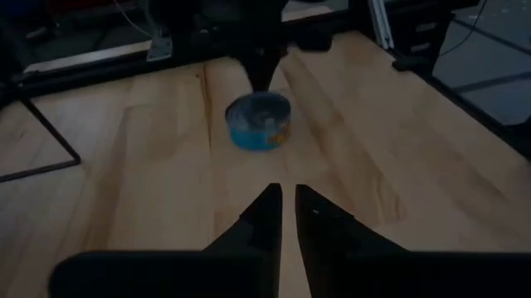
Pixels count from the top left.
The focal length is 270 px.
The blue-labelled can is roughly 3.1 inches across.
